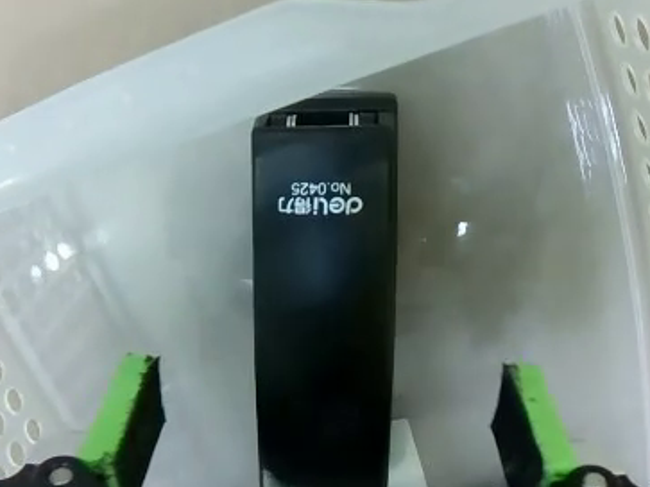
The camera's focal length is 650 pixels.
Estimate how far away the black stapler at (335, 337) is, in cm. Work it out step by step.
Physical size ~ 2.7 cm
Opposite edges: (255, 337), (394, 337)
Apparent size = 394 - 255 = 139 px
Distance from the camera = focal length * physical size / apparent size = 650 * 2.7 / 139 = 12.6 cm
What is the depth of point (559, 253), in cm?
16.4
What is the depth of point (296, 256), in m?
0.127
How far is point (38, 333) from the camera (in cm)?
19.0
